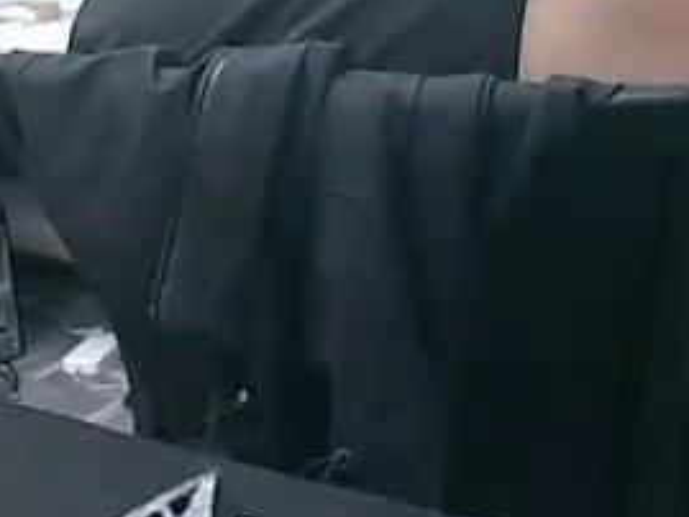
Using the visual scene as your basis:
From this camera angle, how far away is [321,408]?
611 mm

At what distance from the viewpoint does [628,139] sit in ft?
1.76

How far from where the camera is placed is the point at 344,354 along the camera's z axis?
0.57 meters

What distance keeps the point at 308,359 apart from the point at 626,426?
0.17 meters

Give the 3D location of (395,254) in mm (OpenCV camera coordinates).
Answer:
(25, -2, 558)

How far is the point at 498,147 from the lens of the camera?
0.54 metres

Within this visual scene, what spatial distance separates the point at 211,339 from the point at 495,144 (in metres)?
0.17

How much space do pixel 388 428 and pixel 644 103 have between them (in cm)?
20.2

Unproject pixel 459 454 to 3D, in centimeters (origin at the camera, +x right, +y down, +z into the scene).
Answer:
(6.0, 10.1, 59.0)

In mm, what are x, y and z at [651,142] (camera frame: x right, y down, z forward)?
(144, -55, 540)

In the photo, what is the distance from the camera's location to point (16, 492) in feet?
1.52

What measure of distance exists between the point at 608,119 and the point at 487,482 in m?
0.20

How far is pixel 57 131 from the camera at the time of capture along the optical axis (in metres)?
0.64

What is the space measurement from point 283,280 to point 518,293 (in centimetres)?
11.7

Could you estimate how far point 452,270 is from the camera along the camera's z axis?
55.5 cm

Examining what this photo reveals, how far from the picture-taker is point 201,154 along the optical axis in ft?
1.89

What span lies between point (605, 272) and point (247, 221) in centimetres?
17.8

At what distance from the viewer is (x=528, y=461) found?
0.60m
